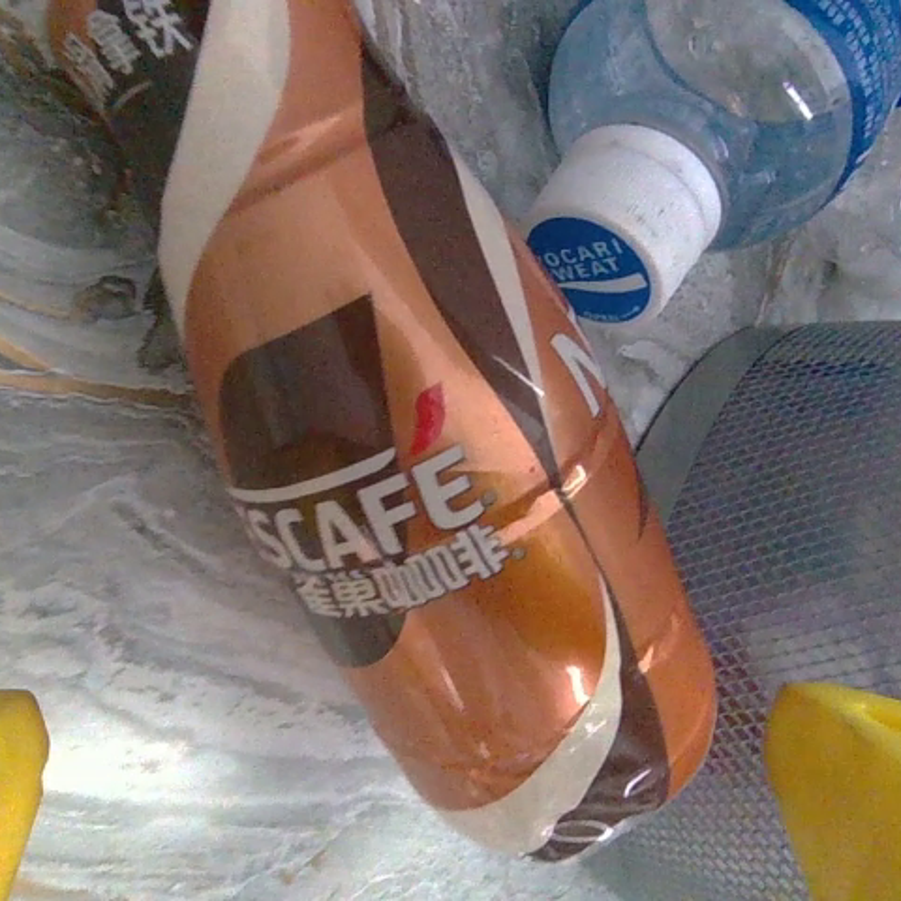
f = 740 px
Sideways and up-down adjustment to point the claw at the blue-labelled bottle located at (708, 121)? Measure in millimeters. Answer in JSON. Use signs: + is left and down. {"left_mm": -56, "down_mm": -69}
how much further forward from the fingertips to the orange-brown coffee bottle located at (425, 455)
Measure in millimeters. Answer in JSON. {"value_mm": 9}
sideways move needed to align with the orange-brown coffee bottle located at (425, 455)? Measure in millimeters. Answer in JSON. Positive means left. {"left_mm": -3}
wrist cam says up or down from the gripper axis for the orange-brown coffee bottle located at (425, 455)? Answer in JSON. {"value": "up"}
